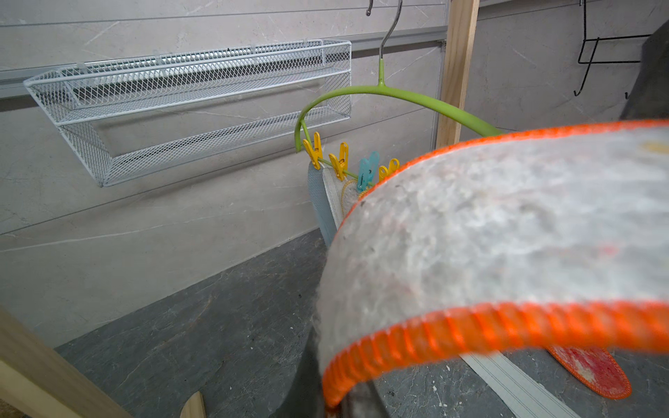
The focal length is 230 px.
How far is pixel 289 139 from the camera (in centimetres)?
56.5

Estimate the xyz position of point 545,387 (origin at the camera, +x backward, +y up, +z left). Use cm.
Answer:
(-32.3, -24.3, -29.2)

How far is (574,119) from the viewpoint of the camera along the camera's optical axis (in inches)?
20.80

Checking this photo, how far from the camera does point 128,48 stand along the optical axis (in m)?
0.374

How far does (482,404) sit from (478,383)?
0.079ft

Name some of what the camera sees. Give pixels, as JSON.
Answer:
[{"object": "lime-green hanger", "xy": [398, 96]}]

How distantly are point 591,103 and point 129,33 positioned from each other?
0.883 meters

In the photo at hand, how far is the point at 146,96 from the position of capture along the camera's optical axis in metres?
0.389

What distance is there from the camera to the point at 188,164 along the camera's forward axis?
0.476 m

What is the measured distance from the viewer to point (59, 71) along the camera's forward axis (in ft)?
1.077

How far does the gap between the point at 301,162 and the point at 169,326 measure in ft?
1.404

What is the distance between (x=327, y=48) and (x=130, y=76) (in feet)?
1.109

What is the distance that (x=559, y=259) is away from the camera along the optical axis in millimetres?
40

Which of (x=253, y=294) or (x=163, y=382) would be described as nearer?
(x=163, y=382)

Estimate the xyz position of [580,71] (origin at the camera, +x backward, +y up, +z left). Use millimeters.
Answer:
(-495, 255, -525)

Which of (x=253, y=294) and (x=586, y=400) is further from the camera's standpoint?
(x=253, y=294)

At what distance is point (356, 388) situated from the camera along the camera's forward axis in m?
0.057

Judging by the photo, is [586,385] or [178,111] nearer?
[586,385]
